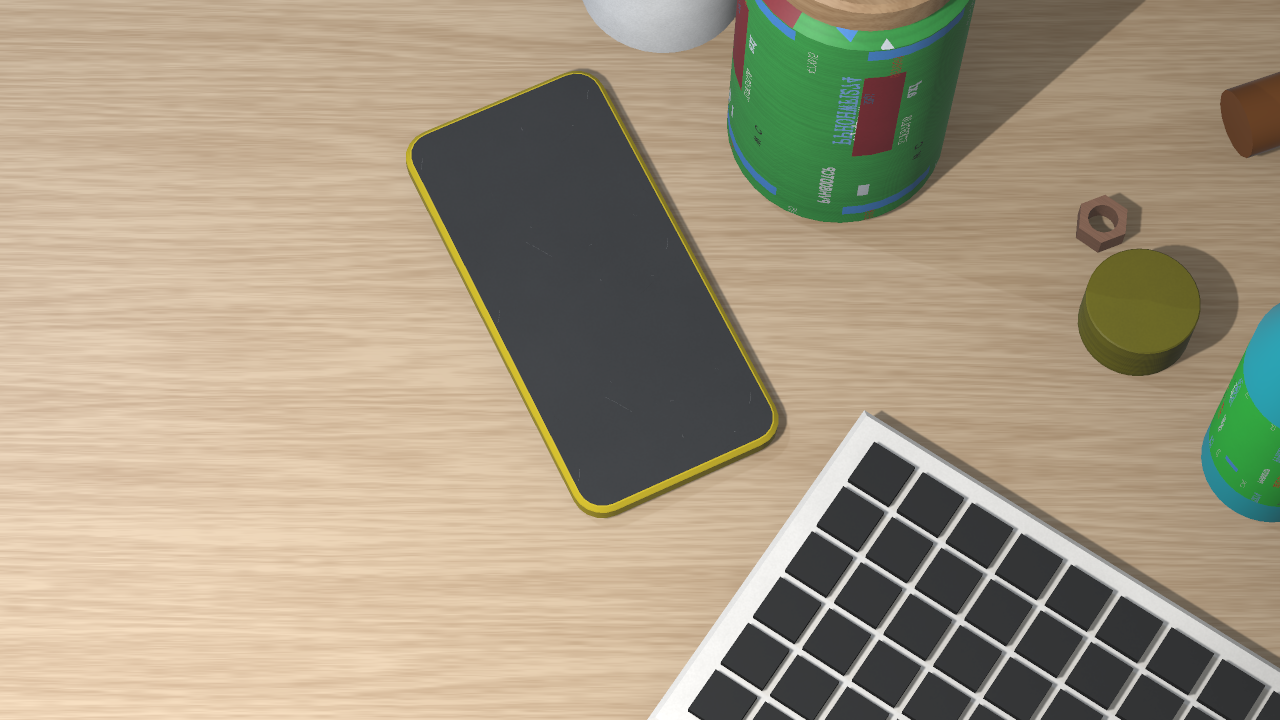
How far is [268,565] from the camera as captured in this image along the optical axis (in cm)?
105.4

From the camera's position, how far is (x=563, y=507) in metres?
1.063

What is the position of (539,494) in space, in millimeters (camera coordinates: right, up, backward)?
(-34, -45, -1065)

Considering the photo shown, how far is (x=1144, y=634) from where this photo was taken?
1031 millimetres

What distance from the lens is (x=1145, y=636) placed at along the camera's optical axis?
103.1 centimetres

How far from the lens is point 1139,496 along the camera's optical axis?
42.02 inches

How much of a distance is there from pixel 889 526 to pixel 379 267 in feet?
0.651

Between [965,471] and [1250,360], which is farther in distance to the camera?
[965,471]

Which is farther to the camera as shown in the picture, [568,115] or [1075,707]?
[568,115]

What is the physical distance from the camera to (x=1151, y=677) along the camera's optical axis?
1.028 meters

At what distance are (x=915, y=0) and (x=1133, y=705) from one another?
0.780 feet

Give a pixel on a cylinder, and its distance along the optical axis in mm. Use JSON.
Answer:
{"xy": [1138, 312], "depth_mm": 1071}

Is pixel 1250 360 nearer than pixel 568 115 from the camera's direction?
Yes

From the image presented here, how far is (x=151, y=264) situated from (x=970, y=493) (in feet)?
0.953

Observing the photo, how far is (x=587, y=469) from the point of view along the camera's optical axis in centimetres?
106.0

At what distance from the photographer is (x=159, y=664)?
1040 millimetres

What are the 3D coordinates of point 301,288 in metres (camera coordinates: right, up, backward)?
(-0.116, 0.024, -1.093)

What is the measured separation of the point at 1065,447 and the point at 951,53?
5.78 inches
